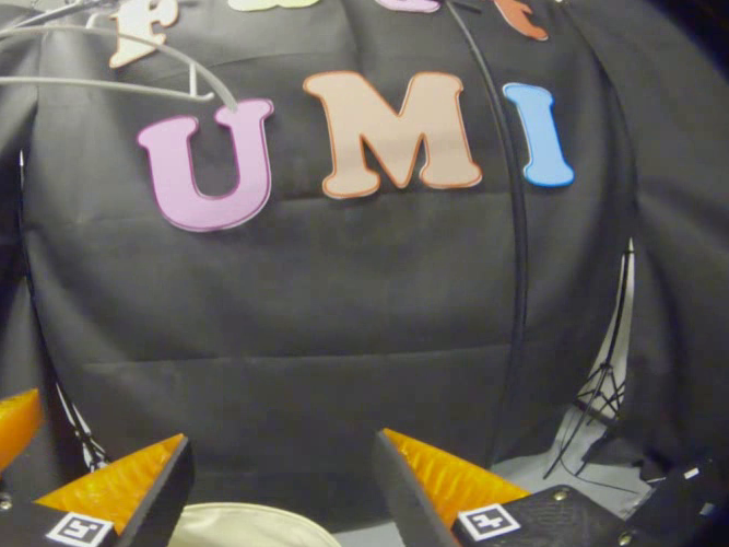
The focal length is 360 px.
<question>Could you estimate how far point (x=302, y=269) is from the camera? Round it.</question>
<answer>Approx. 65 cm</answer>
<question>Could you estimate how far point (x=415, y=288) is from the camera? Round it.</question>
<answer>Approx. 69 cm</answer>
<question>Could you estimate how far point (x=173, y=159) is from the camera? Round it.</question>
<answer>Approx. 60 cm</answer>
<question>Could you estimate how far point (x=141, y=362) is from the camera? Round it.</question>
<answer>Approx. 59 cm</answer>
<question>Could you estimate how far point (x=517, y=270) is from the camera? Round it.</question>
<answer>Approx. 42 cm</answer>
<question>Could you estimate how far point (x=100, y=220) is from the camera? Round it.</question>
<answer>Approx. 56 cm</answer>
